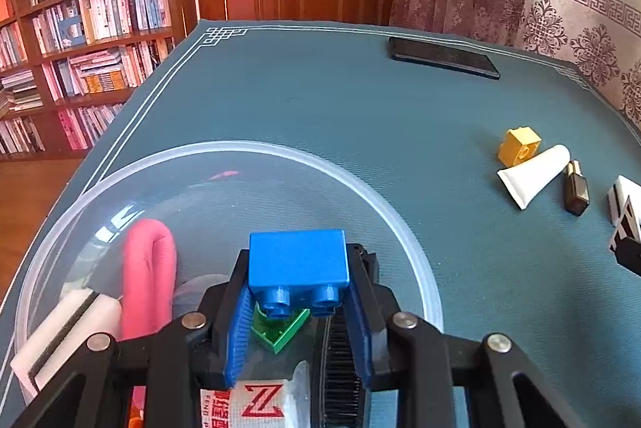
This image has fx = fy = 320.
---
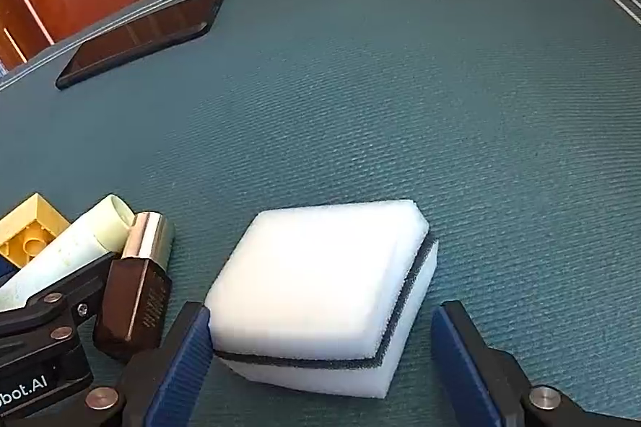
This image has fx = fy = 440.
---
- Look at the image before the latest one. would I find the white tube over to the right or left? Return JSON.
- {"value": "right"}
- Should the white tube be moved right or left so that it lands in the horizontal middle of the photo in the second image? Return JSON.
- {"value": "right"}
